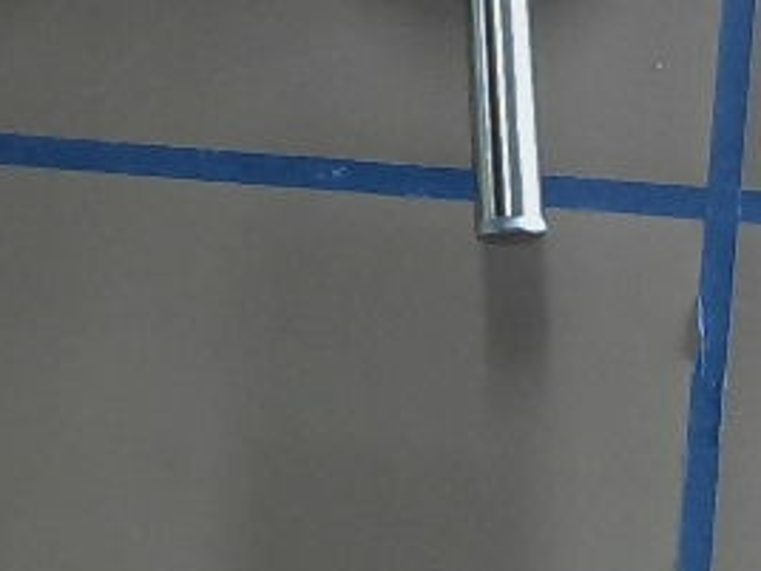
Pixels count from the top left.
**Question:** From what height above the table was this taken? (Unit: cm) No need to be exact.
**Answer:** 40

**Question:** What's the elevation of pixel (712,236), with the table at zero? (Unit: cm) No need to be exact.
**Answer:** 0

